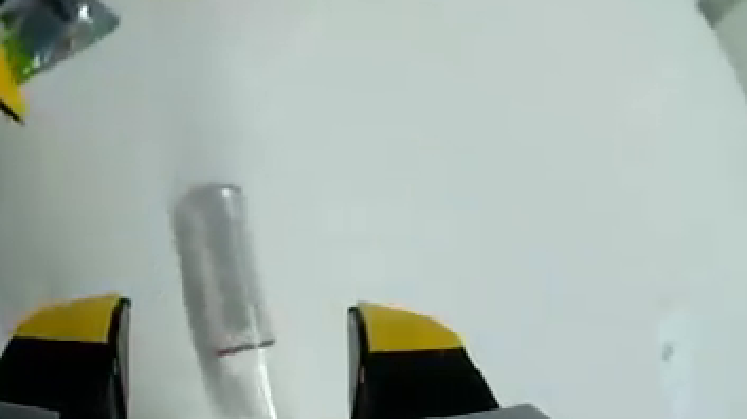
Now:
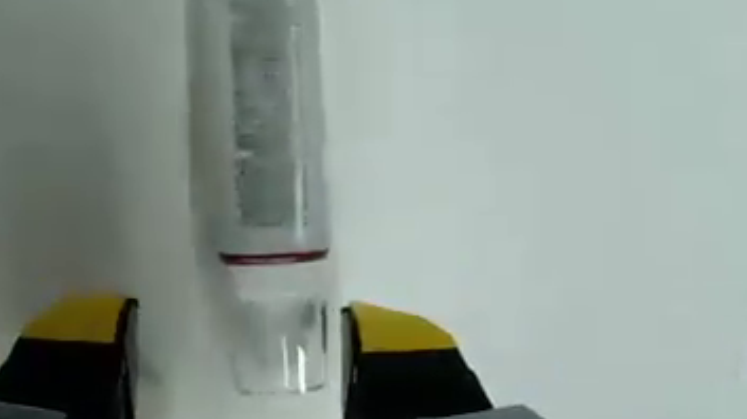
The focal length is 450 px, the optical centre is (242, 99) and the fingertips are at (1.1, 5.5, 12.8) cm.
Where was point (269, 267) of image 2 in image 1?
[246, 353]
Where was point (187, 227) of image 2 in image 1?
[191, 350]
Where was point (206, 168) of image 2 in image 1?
[198, 316]
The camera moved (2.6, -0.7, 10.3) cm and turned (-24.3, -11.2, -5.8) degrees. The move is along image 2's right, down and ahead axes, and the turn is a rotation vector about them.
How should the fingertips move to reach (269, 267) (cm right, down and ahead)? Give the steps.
In image 1: (246, 353)
Lens distortion: too large to triangulate
Estimated depth: about 10.7 cm
Right of the camera: about 0.7 cm
Down from the camera: about 4.2 cm
Offset = (right, down, depth) - fingertips = (0.7, 4.2, 10.7) - (1.1, 5.5, 12.8) = (-0.4, -1.3, -2.1) cm
If I closed now, would that point be between the fingertips? maybe
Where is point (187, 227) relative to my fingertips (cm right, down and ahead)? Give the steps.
In image 1: (191, 350)
Lens distortion: too large to triangulate
Estimated depth: about 13.3 cm
Right of the camera = (x - centre x) * depth / focal length = (187 - 242) * 13.3 / 450 = -1.6 cm
Down from the camera = (y - centre y) * depth / focal length = (227 - 99) * 13.3 / 450 = 3.8 cm
Offset = (right, down, depth) - fingertips = (-1.6, 3.8, 13.3) - (1.1, 5.5, 12.8) = (-2.7, -1.7, 0.5) cm
If I closed now, would that point be between the fingertips? maybe
